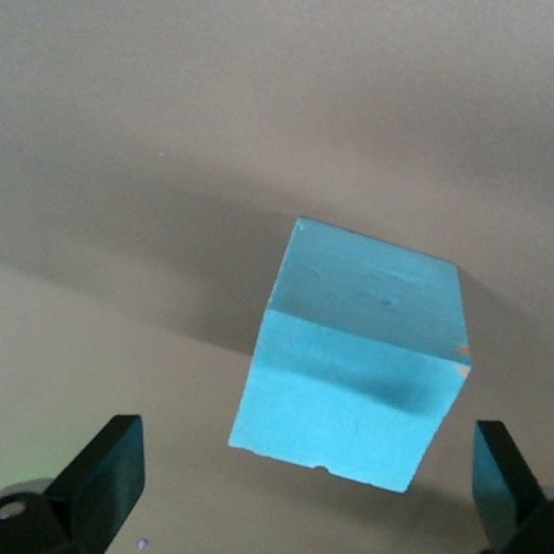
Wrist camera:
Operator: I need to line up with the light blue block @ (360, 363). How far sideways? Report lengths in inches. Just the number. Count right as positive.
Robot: 0.6
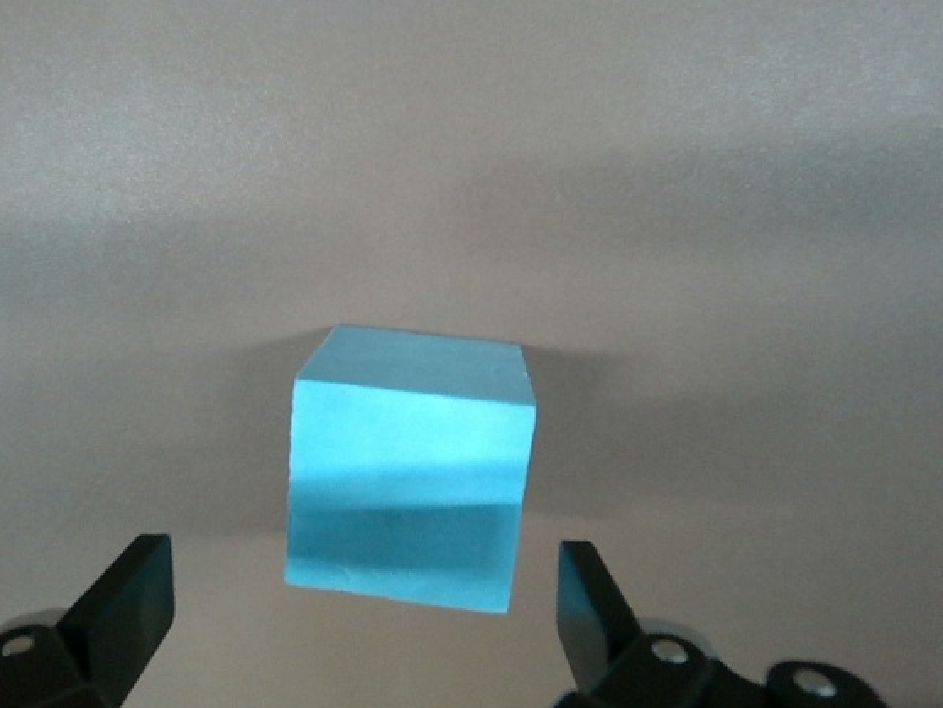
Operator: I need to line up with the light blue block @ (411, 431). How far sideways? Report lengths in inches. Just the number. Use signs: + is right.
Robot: 0.4
